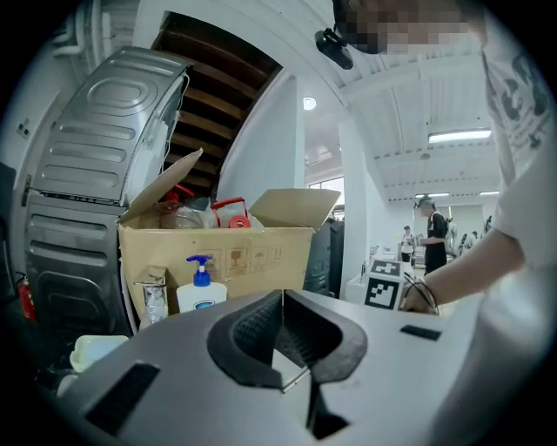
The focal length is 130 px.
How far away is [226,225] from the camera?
1.264ft

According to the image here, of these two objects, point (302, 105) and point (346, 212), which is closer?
point (302, 105)

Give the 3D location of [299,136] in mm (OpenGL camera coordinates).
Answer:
(147, 622, -835)

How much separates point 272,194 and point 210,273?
678 mm

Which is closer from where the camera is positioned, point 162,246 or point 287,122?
point 162,246

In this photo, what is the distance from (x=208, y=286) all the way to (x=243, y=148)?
5.637 ft

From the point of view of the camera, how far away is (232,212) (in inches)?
15.89

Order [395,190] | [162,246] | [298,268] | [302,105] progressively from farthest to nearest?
[395,190] > [302,105] > [298,268] > [162,246]

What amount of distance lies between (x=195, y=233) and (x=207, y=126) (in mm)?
1602

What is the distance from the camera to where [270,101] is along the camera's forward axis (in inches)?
46.56

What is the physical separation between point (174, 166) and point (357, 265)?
58.11 inches

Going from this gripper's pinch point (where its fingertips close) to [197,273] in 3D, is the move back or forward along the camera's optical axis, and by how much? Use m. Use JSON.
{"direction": "forward", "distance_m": 0.097}

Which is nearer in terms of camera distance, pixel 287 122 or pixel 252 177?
pixel 287 122

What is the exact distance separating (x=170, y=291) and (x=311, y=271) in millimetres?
965

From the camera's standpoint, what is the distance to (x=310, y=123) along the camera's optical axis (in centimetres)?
210.1

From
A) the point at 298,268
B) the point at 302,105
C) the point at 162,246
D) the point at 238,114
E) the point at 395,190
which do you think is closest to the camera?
the point at 162,246

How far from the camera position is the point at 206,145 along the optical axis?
1.398 meters

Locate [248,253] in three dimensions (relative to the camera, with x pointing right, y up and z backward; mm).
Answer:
(-73, -74, -304)

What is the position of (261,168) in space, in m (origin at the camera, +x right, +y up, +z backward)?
(-0.156, 0.479, -1.097)

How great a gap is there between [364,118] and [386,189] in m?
2.661

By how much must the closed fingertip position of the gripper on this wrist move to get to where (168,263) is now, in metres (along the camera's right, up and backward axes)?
(-0.218, -0.024, -0.090)

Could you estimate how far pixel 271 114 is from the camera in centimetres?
110.1

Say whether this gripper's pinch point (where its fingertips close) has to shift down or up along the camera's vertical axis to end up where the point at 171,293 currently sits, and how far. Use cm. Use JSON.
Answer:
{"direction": "down", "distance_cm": 8.7}

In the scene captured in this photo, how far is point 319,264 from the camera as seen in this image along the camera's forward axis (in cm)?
108.7

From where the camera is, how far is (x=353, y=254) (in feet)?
3.972

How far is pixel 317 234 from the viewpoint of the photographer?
1091mm

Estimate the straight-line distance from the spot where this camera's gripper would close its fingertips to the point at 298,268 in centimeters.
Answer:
34.9
